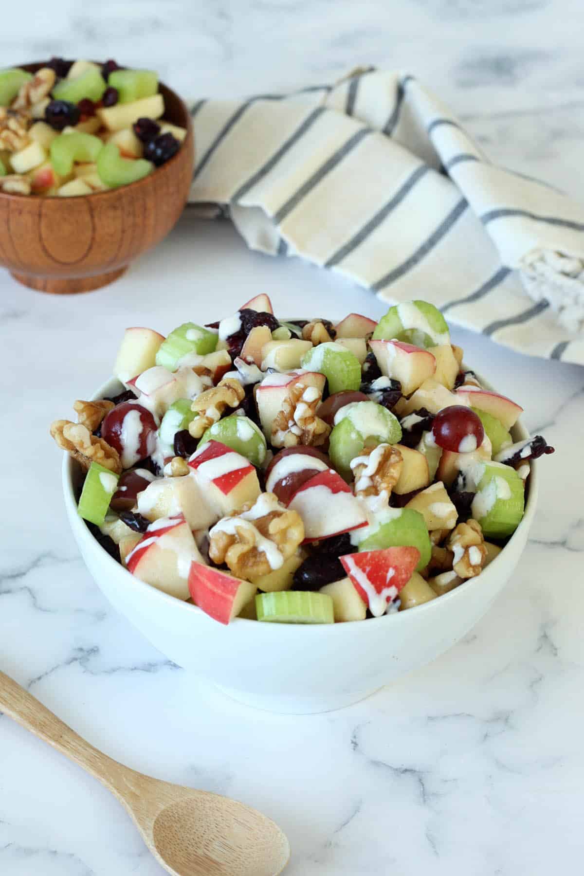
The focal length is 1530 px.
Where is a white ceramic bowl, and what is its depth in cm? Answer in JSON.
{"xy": [291, 646], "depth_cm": 53.3}
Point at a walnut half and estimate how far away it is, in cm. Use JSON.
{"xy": [257, 538], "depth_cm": 53.5}
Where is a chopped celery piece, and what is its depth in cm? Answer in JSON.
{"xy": [295, 607], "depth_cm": 53.2}
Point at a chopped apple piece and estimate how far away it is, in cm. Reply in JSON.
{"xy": [131, 112], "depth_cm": 83.9}
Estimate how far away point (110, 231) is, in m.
0.79
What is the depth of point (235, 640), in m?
0.54
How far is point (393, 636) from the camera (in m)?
0.54
